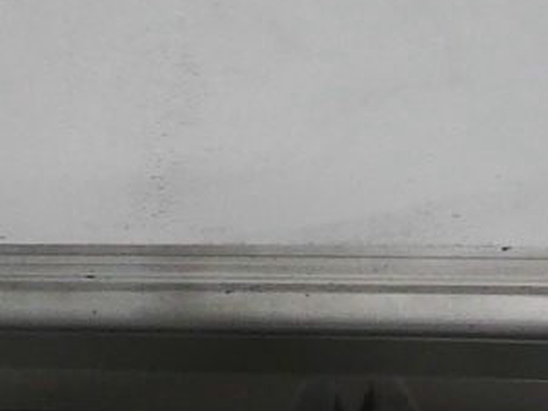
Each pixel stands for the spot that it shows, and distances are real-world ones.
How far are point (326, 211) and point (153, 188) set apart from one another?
44 mm

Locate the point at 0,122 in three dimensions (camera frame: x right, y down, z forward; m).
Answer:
(-0.069, -0.021, 0.234)

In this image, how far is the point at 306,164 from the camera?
0.218 metres

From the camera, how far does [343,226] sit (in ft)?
0.705

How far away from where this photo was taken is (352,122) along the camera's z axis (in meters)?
0.217

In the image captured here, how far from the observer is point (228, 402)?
23.0 cm

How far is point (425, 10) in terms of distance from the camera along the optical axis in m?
0.216

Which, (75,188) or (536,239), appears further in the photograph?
(75,188)

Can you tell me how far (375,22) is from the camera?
21.8cm

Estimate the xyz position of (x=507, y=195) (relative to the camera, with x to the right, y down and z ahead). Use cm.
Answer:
(5.5, -0.2, 20.8)

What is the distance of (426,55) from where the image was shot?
0.214 metres

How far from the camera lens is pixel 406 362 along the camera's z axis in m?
0.210

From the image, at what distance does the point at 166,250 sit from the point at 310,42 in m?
0.062

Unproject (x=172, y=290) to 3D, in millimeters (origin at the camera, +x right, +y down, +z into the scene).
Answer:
(-24, 20, 220)

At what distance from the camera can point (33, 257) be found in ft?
0.753

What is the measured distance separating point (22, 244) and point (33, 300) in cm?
1.5

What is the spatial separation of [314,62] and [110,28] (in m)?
0.053

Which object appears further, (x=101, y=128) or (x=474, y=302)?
(x=101, y=128)

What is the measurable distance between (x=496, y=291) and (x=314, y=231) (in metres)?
0.045

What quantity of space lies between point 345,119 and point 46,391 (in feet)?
0.336
